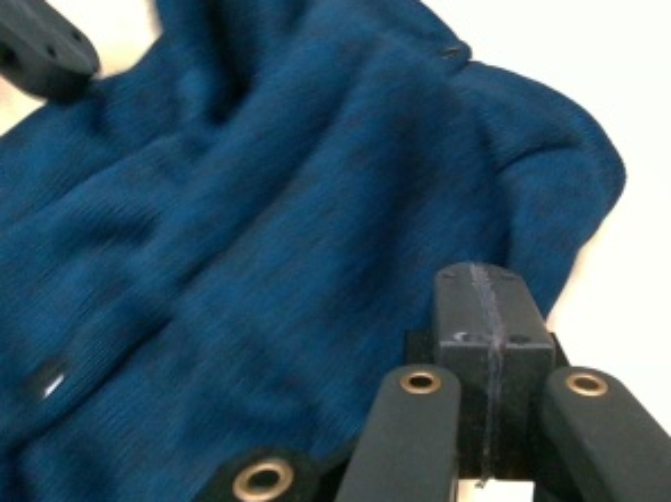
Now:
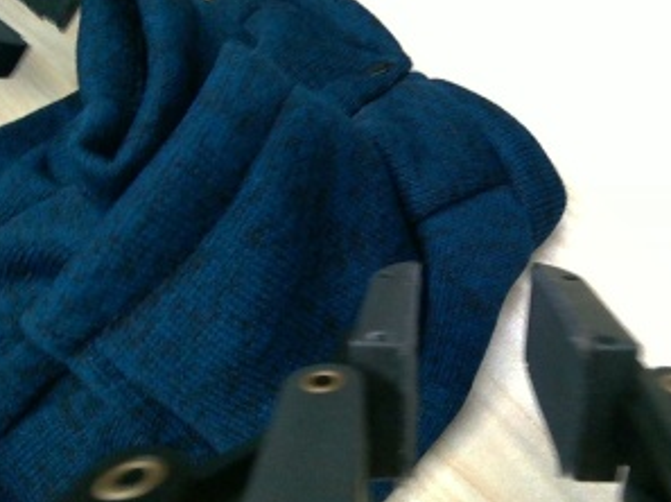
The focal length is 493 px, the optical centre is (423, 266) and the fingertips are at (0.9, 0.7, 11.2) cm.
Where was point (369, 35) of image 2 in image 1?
[429, 27]
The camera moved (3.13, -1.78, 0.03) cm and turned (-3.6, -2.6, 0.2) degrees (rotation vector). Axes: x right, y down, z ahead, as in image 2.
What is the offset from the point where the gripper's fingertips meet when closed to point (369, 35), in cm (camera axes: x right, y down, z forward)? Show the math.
Same point in image 1: (429, 27)
Lens distortion: small
Without the rotation = (429, 27) rotated by (3.6, 2.6, -0.2) degrees = (451, -13)
Disparity in x = 451 − 369 = 82 px
Pixels from centre = 451 − 423 = 28 px
Depth = (focal length × move right − pixels from centre × move ahead) ÷ disparity = (493 × 3.13 − 28 × 0.03) ÷ 82 = (1543.09 − 0.84) ÷ 82 = 1542.25 ÷ 82 = 18.8 cm
Right of the camera = (x − centre x) × depth ÷ focal length = (369 − 423) × 18.8 ÷ 493 = -2.1 cm
Down from the camera = (y − centre y) × depth ÷ focal length = (35 − 266) × 18.8 ÷ 493 = -8.8 cm
From the fingertips = (right, down, depth) − fingertips = (-2.1, -8.8, 18.8) − (0.9, 0.7, 11.2) = (-3.0, -9.5, 7.6) cm
Is that point where the fingertips would close? no
